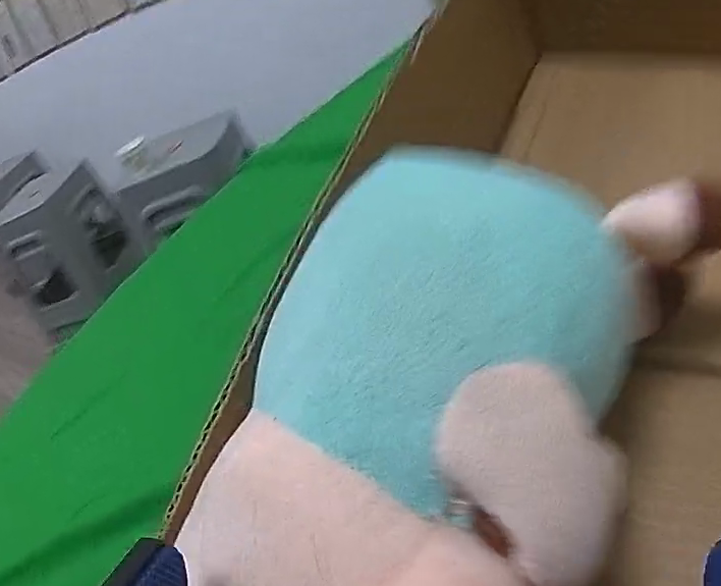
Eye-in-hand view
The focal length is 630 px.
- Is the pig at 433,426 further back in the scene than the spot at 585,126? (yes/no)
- No.
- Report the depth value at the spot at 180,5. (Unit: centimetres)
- 164.9 centimetres.
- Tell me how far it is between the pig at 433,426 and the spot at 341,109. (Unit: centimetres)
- 50.5 centimetres.
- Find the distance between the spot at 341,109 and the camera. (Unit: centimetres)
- 57.4 centimetres.
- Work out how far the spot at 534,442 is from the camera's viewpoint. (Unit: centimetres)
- 10.3 centimetres.
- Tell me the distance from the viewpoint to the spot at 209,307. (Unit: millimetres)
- 376 millimetres.
